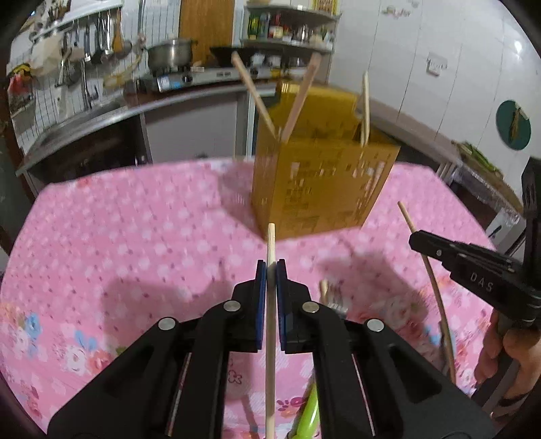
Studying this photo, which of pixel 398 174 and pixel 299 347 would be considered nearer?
pixel 299 347

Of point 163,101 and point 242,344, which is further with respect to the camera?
point 163,101

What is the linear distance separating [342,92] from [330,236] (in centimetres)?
18.9

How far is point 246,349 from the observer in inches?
2.42

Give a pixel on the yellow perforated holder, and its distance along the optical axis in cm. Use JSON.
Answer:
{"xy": [321, 182], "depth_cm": 20.3}

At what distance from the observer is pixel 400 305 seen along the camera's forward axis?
197 mm

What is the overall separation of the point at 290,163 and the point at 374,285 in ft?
0.56

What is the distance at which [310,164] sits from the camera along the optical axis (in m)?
0.18

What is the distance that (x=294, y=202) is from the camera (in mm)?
213

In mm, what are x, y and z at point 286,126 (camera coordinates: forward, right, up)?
(148, 12, 67)

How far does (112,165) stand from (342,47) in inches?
70.15

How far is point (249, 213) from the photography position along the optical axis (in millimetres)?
277

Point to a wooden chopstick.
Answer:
(271, 320)

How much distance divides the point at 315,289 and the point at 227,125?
3.697ft

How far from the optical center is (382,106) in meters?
1.11

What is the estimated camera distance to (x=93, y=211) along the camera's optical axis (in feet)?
0.78

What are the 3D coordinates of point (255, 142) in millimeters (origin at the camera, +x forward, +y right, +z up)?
(1279, -98, 467)

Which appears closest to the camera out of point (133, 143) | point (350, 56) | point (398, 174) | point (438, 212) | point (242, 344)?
point (242, 344)

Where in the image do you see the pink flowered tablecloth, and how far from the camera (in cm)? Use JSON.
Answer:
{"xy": [135, 236], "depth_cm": 22.3}

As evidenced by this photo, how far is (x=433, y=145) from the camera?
722 millimetres
